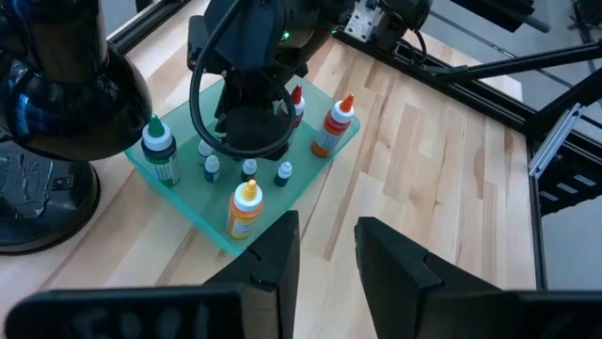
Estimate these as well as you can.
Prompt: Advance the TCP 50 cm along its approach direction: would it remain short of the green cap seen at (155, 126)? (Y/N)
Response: N

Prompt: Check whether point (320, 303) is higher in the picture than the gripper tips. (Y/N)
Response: N

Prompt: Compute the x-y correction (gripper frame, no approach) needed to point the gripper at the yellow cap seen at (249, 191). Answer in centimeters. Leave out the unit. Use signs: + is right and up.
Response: (-6.3, -6.2)

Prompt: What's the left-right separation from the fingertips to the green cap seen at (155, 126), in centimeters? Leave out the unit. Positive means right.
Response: -15.7

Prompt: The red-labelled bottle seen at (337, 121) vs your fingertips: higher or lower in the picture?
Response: higher

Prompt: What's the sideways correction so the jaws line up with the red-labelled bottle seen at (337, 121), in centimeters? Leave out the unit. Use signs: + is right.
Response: 3.3

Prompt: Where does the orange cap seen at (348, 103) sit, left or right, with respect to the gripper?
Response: right

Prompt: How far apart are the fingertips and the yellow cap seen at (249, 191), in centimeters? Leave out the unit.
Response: 19.5

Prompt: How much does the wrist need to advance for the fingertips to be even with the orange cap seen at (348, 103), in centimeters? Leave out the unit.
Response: 29.5

